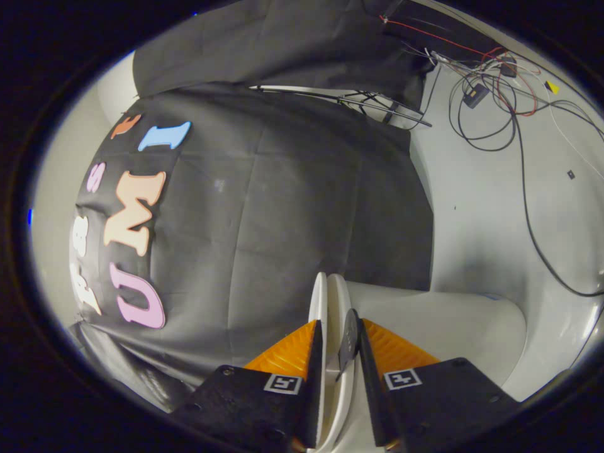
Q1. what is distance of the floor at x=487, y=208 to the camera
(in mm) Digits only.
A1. 275

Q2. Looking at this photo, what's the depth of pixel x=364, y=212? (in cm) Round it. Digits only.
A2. 53

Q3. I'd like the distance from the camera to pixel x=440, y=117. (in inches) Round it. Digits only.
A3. 17

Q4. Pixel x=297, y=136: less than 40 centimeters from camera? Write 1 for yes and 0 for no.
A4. 0

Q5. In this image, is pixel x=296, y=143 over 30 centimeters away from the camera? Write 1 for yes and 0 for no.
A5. 1

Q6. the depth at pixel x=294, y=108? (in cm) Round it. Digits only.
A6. 63

